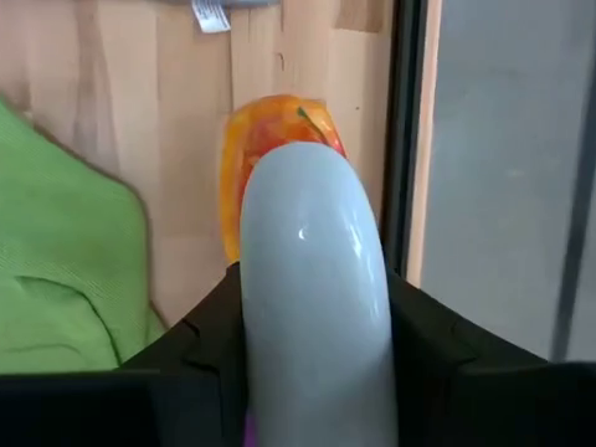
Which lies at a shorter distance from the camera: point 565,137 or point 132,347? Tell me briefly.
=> It's point 132,347.
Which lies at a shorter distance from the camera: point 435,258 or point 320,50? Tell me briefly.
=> It's point 320,50.
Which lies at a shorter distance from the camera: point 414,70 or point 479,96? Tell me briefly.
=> It's point 414,70.
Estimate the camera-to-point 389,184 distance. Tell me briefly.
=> Roughly 358 millimeters.
